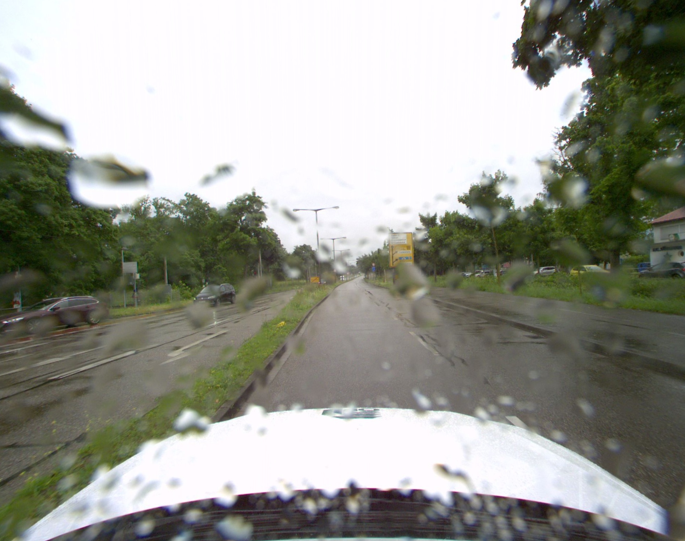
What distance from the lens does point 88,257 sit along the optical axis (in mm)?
39167

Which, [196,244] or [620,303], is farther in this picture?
[196,244]

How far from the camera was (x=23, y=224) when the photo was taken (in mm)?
27438

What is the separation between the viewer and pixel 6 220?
26.3 metres

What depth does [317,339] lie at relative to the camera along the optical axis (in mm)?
8515

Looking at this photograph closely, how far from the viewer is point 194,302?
30676 mm

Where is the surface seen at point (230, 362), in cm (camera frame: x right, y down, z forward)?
(-186, 151, 580)

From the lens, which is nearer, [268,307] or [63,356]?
[63,356]

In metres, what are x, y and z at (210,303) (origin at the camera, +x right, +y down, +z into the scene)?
(-9.77, 2.39, 25.88)

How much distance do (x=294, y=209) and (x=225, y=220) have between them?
27.1ft

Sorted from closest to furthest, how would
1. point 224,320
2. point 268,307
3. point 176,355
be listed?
point 176,355, point 224,320, point 268,307

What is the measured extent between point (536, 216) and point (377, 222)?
695 inches

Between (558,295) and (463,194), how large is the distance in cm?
1122

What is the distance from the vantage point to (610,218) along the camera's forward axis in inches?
898

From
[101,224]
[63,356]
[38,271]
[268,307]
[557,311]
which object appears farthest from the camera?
[101,224]

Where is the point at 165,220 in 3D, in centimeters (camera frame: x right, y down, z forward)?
(-3320, -925, 6619)

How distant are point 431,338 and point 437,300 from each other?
1172cm

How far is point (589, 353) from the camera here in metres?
6.25

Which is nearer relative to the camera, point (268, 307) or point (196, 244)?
point (268, 307)

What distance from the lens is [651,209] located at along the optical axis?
2175 centimetres

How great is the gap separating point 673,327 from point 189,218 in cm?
6873

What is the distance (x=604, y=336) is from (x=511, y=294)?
12257 mm

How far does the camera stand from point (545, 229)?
106 feet
